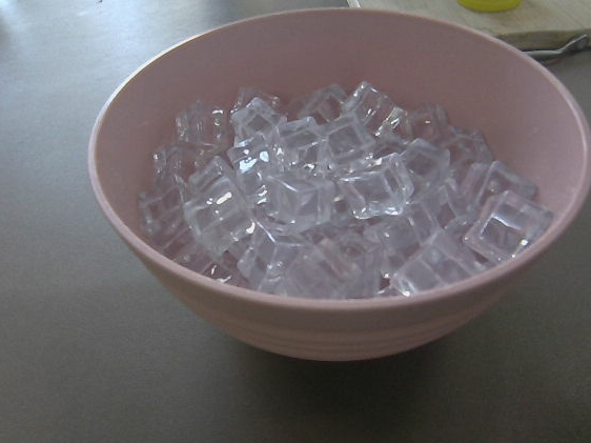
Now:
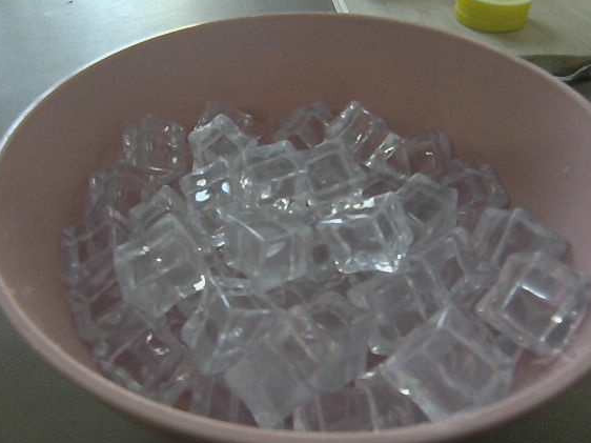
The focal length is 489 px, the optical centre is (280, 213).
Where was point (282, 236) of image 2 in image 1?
[311, 189]
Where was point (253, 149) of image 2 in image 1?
[284, 125]
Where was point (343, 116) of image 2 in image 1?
[355, 94]
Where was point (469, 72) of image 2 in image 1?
[459, 54]
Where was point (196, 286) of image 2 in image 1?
[247, 230]
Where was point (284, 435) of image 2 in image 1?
[324, 306]
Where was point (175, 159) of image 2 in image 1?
[218, 136]
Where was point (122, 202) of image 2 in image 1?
[182, 171]
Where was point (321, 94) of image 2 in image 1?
[336, 77]
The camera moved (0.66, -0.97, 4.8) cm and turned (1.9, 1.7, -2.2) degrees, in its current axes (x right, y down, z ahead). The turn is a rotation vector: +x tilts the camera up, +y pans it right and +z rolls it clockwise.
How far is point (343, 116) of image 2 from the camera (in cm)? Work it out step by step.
Same point in image 1: (355, 94)
Lens distortion: small
Without the rotation = (355, 94) rotated by (-1.9, -1.7, 2.2) degrees = (344, 114)
Parallax in y = 114 − 116 = -2 px, too small to triangulate
Depth by eye ≈ 22.7 cm
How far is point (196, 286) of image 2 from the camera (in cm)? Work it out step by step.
Same point in image 1: (247, 230)
Lens distortion: small
Without the rotation = (247, 230) rotated by (-1.9, -1.7, 2.2) degrees = (231, 245)
Parallax in y = 245 − 286 = -41 px
Pixels from centre = 245 − 213 = 32 px
Depth = (focal length × move down − pixels from centre × move ahead) ÷ parallax = (489 × (-0.97) − 32 × 4.8) ÷ (-41) = (-474.33 − 153.6) ÷ (-41) = -627.93 ÷ (-41) = 15.3 cm
